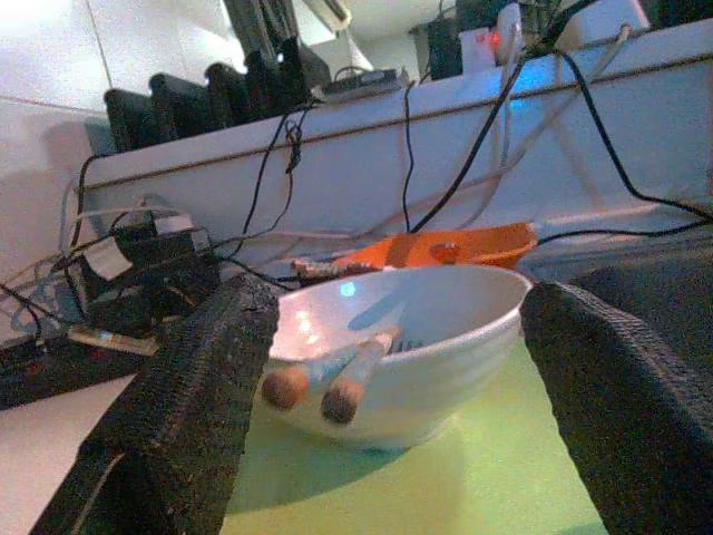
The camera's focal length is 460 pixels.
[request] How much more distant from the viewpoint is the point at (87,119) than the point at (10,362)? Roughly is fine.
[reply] 30 cm.
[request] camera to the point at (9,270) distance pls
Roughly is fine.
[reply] 57 cm.
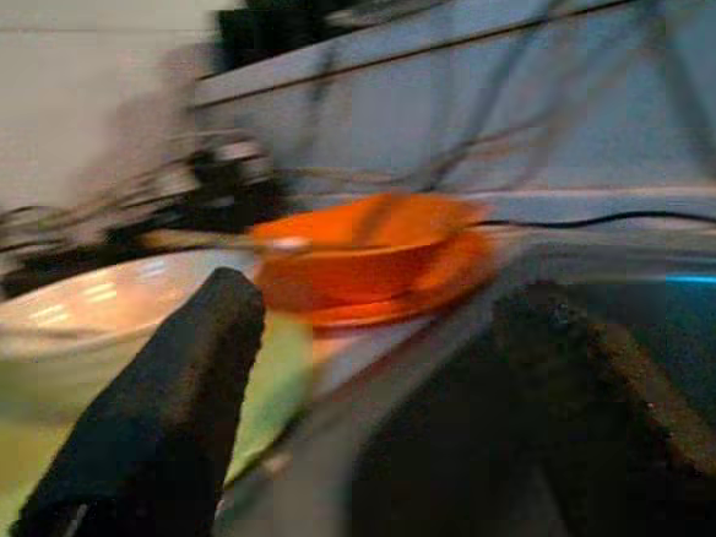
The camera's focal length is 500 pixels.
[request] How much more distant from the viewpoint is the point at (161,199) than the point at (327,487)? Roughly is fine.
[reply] 47 cm.
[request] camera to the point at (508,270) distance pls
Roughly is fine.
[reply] 40 cm.
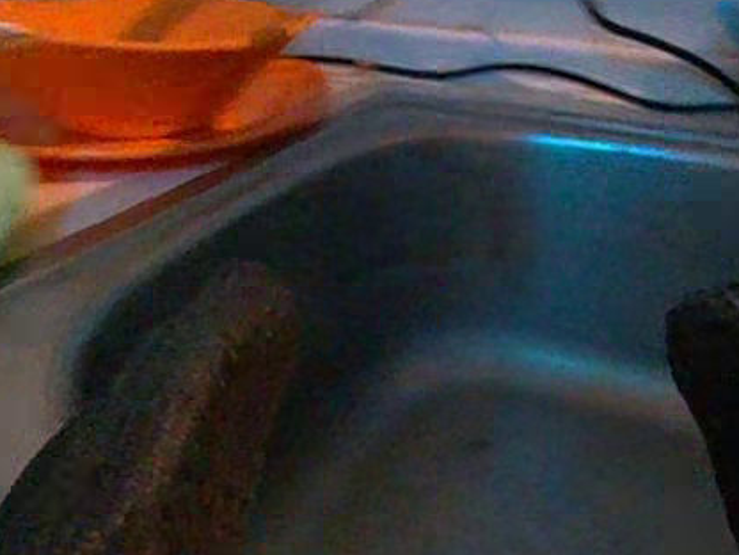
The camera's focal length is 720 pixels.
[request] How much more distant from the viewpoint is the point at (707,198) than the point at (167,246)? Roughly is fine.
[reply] 10 cm.
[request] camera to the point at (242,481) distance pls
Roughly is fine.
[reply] 8 cm.
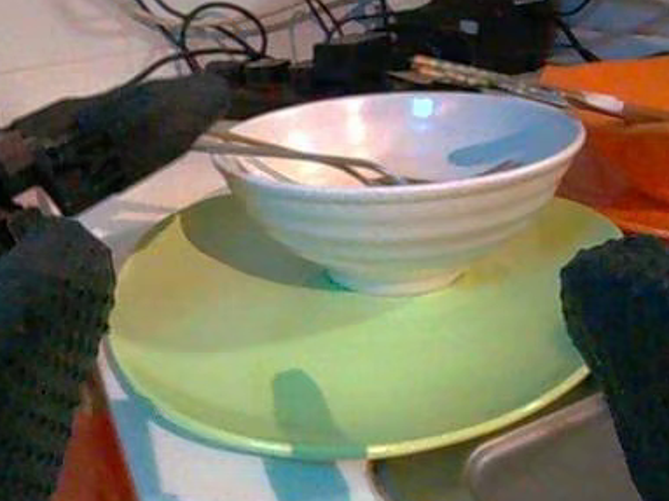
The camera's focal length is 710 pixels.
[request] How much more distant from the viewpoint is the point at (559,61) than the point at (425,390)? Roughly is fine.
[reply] 43 cm.
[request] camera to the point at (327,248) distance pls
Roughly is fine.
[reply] 26 cm.
